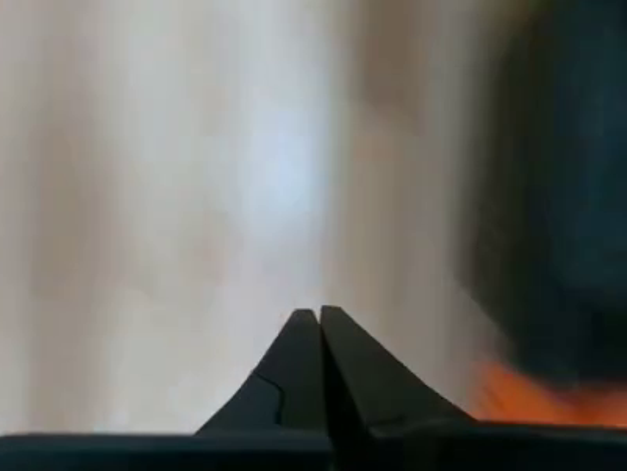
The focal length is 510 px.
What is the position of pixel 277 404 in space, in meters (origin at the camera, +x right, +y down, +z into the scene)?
(-0.005, 0.021, 0.063)

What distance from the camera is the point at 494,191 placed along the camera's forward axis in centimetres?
22.1

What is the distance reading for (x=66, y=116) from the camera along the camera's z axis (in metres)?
0.183

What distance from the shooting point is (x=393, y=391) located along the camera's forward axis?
6.9 cm

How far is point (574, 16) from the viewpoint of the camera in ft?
0.593

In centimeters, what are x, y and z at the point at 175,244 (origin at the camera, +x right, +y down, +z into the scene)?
(-5.6, 0.4, 19.8)

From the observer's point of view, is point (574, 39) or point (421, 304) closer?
point (574, 39)

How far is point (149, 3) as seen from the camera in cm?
18.5

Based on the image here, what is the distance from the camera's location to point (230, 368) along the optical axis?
8.22 inches

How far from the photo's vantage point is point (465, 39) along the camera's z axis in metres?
0.214

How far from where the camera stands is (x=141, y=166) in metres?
0.191

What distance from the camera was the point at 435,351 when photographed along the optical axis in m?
0.227

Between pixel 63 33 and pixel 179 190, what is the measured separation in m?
0.072

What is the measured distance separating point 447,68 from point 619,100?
6.3cm

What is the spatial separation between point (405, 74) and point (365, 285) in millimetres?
88

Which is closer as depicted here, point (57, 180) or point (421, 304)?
point (57, 180)

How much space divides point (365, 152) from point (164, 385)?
12.8cm

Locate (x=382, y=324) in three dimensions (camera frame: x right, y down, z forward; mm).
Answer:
(29, 39, 221)

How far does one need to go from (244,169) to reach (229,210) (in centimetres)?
1.7

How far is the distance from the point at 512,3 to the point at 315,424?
0.211m
